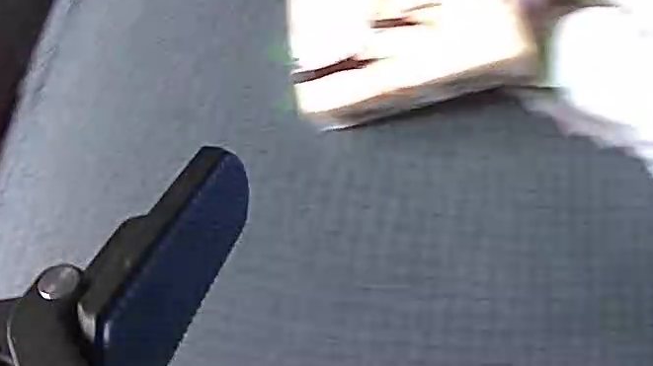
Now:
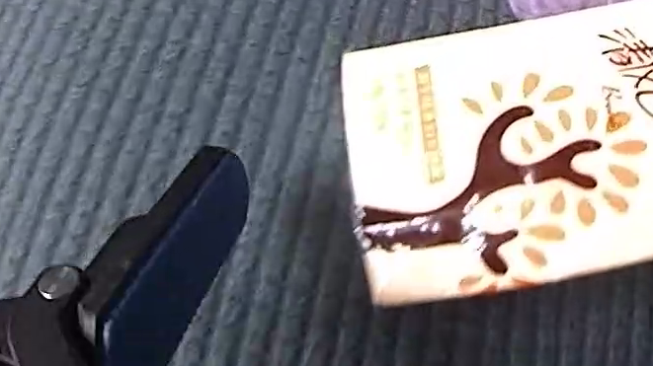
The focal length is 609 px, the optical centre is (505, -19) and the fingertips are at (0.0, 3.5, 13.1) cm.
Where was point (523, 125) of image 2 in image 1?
[390, 3]
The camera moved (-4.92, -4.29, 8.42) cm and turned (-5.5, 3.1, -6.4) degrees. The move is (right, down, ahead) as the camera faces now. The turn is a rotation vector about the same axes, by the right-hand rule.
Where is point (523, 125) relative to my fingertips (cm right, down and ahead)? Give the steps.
In image 1: (390, 3)
Lens distortion: small
Without the rotation = (390, 3) rotated by (5.5, -3.1, 6.4) degrees = (357, -71)
Disparity in y = -71 − 125 = -196 px
Pixels from centre = -71 − (-19) = -52 px
Depth = (focal length × move down − pixels from centre × move ahead) / disparity = (609 × (-4.29) − (-52) × 8.42) / (-196) = (-2612.61 − (-437.84)) / (-196) = -2174.77 / (-196) = 11.1 cm
Right of the camera = (x − centre x) × depth / focal length = (523 − 505) × 11.1 / 609 = 0.3 cm
Down from the camera = (y − centre y) × depth / focal length = (125 − (-19)) × 11.1 / 609 = 2.6 cm
Offset = (right, down, depth) − fingertips = (0.3, 2.6, 11.1) − (0.0, 3.5, 13.1) = (0.3, -0.9, -2.0) cm
Is that point where the fingertips would close? maybe
